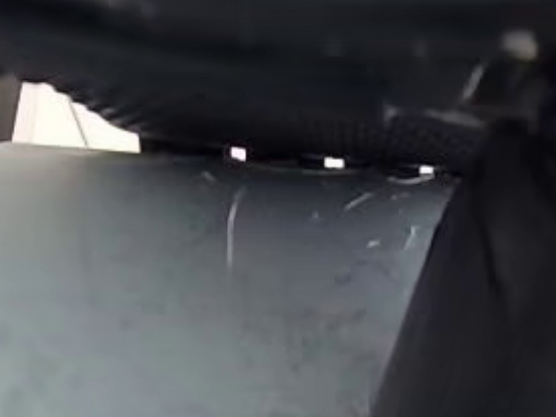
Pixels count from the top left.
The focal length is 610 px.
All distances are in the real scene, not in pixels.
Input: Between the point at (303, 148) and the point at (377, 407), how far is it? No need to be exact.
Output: 4 cm
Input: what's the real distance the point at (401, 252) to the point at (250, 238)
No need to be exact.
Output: 2 cm
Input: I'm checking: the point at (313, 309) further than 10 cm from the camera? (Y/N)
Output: N
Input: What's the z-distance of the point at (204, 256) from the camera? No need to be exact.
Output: 8 cm
